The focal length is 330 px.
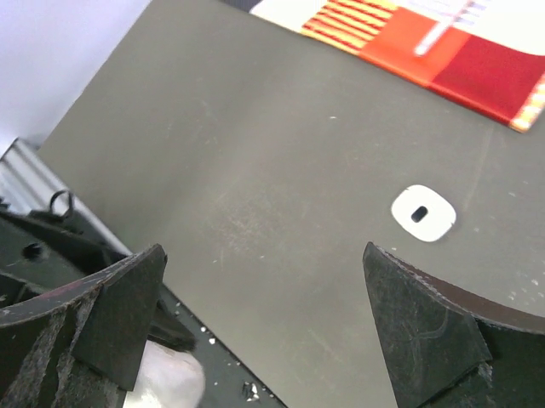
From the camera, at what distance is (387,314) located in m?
0.121

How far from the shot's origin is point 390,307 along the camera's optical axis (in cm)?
11.8

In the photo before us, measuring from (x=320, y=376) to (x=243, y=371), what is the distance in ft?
0.270

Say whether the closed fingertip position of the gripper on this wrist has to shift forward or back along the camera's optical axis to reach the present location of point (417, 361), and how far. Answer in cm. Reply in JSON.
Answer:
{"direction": "back", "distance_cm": 5.2}

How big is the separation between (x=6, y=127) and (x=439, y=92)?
65.4cm

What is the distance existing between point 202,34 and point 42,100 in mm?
306

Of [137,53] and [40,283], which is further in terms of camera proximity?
[137,53]

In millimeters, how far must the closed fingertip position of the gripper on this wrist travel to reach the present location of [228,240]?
256

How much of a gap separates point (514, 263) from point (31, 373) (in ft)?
1.182

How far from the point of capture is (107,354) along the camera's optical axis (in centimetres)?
9.6

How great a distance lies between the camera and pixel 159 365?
0.128m

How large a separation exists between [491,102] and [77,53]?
2.043 ft

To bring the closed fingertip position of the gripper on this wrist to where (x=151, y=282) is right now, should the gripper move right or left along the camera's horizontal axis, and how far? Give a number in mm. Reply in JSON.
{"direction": "left", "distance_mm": 44}

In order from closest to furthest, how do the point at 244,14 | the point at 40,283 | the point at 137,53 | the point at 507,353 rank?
the point at 507,353
the point at 40,283
the point at 244,14
the point at 137,53

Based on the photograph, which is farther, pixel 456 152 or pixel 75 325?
pixel 456 152

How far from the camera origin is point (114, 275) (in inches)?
4.07

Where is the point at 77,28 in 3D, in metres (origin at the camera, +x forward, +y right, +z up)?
(0.544, -0.322, 0.295)

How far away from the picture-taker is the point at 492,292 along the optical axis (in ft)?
0.991

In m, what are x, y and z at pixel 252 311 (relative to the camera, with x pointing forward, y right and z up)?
(0.368, -0.022, -0.116)

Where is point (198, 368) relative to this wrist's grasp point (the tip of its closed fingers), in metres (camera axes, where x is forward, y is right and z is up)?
(-0.014, -0.026, -0.046)

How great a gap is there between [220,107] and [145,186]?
0.151m

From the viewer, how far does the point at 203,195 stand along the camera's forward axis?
0.428m

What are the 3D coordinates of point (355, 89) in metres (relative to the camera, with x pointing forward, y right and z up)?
(0.400, 0.100, 0.141)

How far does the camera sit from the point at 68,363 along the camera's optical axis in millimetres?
78

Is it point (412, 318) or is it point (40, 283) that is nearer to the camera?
point (412, 318)

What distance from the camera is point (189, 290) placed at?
0.398 metres

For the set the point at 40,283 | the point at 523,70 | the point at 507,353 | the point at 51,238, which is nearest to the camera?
the point at 507,353
